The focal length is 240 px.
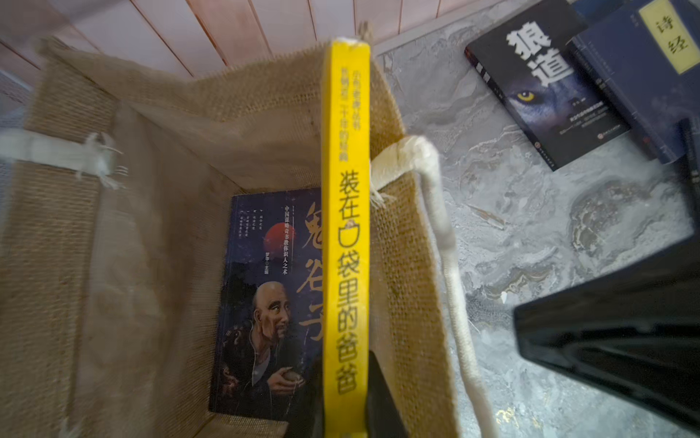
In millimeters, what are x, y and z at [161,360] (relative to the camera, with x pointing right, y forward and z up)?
(-132, 177, -92)

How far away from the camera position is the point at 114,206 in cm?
14.9

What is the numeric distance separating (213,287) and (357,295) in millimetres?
234

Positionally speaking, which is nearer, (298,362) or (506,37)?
(298,362)

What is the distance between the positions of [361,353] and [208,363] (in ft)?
0.793

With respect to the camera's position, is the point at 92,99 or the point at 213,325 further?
the point at 213,325

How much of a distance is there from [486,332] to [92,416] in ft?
1.113

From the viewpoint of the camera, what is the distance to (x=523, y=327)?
3.50 inches

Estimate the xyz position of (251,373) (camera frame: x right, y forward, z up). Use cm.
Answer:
(-9.0, 23.8, -13.6)

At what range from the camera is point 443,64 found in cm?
36.6

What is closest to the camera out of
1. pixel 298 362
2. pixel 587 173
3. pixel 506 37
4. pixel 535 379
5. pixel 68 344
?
pixel 68 344

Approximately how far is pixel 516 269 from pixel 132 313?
37.2 cm

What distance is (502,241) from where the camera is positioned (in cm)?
30.6

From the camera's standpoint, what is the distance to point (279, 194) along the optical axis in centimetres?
27.3

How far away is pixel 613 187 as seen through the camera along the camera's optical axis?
0.307 m

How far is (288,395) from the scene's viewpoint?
23.0cm

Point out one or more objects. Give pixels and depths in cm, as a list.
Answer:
- yellow book (345, 227): 6.1 cm

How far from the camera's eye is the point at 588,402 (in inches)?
10.36
